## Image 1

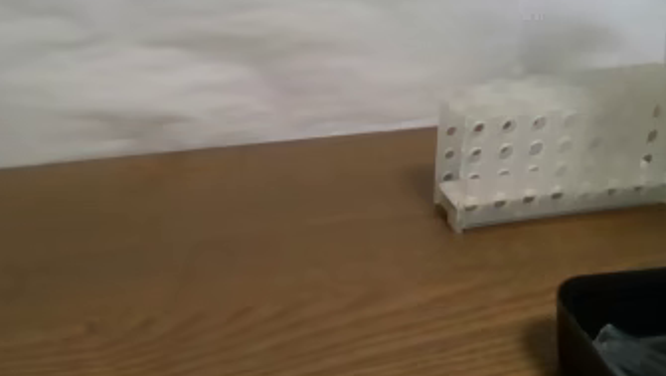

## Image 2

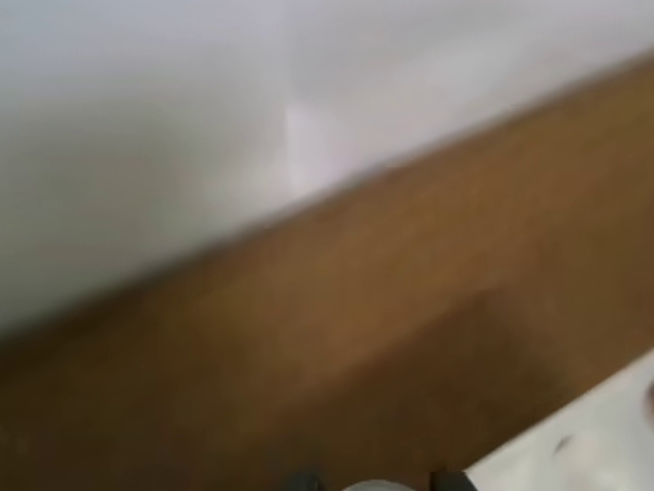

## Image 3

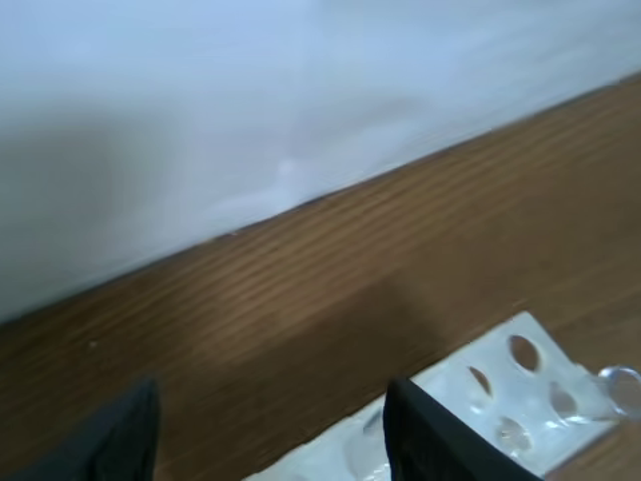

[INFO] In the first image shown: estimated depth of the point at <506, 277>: 43 centimeters
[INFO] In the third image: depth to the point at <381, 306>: 30 centimeters
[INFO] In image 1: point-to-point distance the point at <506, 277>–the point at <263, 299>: 16 centimeters
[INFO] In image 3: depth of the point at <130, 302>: 27 centimeters
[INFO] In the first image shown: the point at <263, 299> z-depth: 41 centimeters
